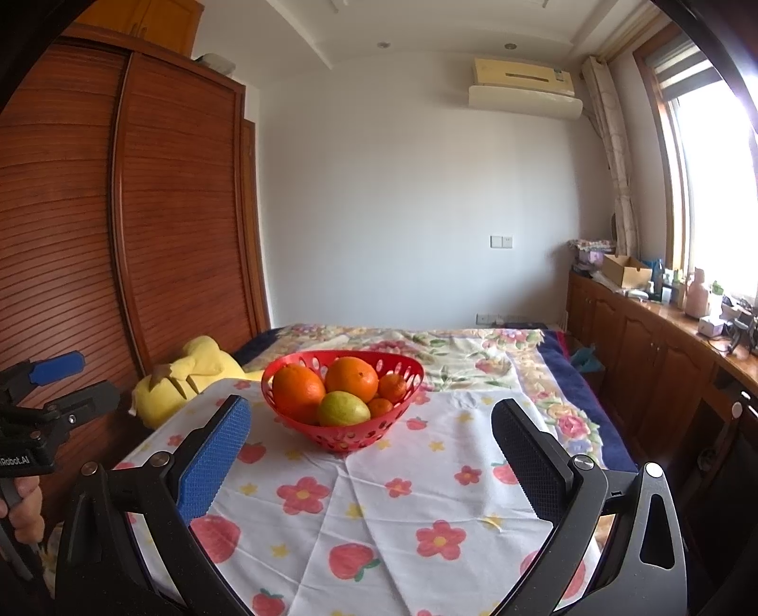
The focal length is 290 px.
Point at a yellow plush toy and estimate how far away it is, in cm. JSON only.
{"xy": [189, 379], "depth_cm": 71.4}
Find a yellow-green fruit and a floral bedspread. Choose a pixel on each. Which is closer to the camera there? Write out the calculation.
Yellow-green fruit: pixel (342, 409), depth ~ 33.8 cm
Floral bedspread: pixel (473, 351), depth ~ 127.3 cm
Comparison: 33.8 < 127.3
Closer to the camera: yellow-green fruit
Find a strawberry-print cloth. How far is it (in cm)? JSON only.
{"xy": [379, 512], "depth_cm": 28.8}
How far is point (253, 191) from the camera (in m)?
2.139
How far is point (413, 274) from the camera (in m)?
2.180
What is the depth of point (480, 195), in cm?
188.1
